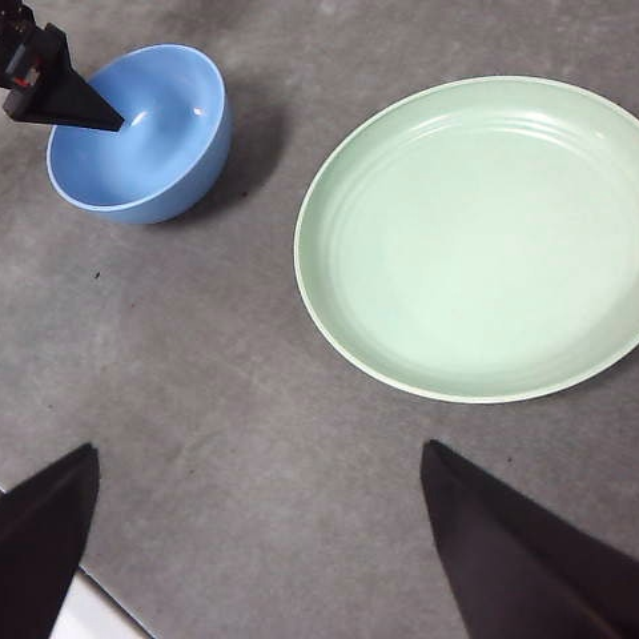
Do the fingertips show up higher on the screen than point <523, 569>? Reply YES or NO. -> YES.
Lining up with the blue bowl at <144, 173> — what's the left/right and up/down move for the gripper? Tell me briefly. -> It needs 8.6 centimeters left and 1.0 centimeters up.
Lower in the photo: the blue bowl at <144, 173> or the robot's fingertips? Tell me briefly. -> In the photo, the robot's fingertips appear lower than the blue bowl at <144, 173>.
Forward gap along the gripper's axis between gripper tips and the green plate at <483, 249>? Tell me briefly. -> The green plate at <483, 249>: 22.7 centimeters.
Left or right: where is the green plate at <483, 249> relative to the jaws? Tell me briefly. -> Right, no doubt.
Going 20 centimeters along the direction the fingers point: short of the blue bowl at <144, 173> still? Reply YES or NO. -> YES.
